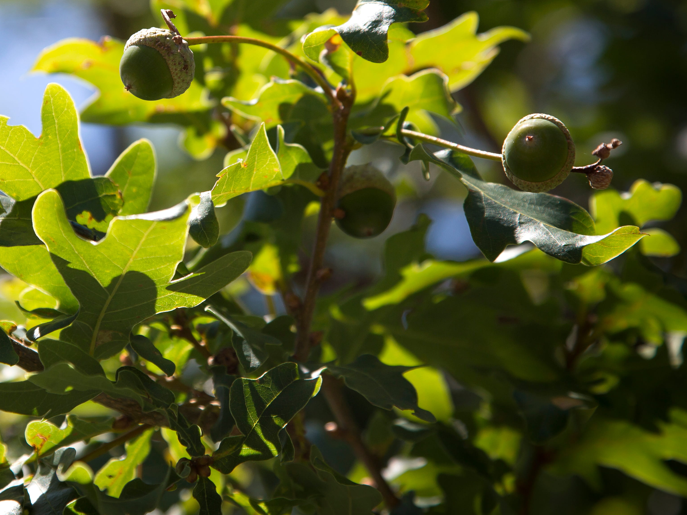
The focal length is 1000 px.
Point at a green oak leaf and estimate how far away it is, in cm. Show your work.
Position in the image: (529, 217)
Endpoints: (411, 158), (620, 253)
Apparent size = sqrt((620 - 411)^2 + (253 - 158)^2) = 230 px
Physical size: about 4.9 cm
Distance from the camera = focal length * physical size / apparent size = 1000 * 4.9 / 230 = 21.3 cm
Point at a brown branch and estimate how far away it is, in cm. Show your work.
Position in the image: (324, 227)
Endpoints: (298, 359), (347, 89)
Apparent size = sqrt((347 - 298)^2 + (359 - 89)^2) = 274 px
Physical size: about 6.7 cm
Distance from the camera = focal length * physical size / apparent size = 1000 * 6.7 / 274 = 24.5 cm
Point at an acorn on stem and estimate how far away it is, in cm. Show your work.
Position in the image: (538, 153)
Endpoints: (529, 190), (547, 114)
Apparent size = sqrt((547 - 529)^2 + (190 - 114)^2) = 78 px
Physical size: about 1.7 cm
Distance from the camera = focal length * physical size / apparent size = 1000 * 1.7 / 78 = 21.8 cm
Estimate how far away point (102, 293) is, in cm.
21.5
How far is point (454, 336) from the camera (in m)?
0.279
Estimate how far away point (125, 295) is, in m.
0.215
